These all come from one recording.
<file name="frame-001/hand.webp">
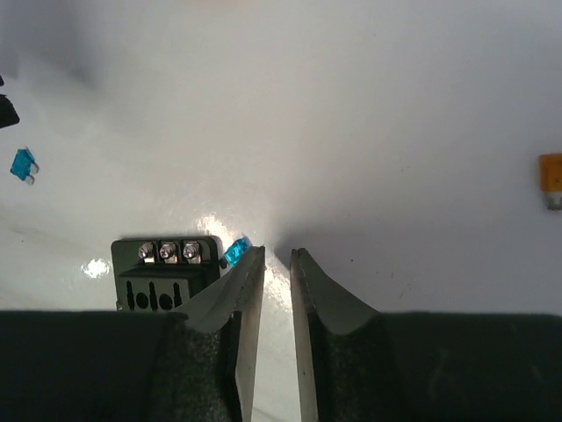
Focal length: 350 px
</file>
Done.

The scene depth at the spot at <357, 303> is 3.4 inches.
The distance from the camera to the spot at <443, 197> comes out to 5.1 inches.
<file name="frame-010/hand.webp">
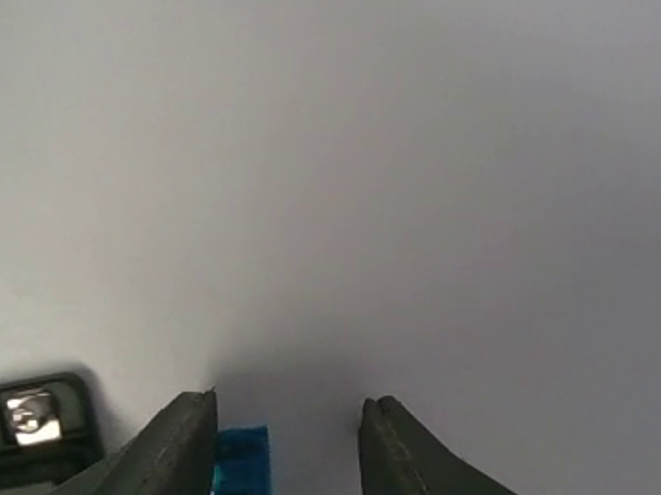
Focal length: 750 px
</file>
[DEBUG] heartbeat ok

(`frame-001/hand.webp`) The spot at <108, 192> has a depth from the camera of 7.9 inches.
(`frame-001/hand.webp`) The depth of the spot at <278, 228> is 6.2 inches.
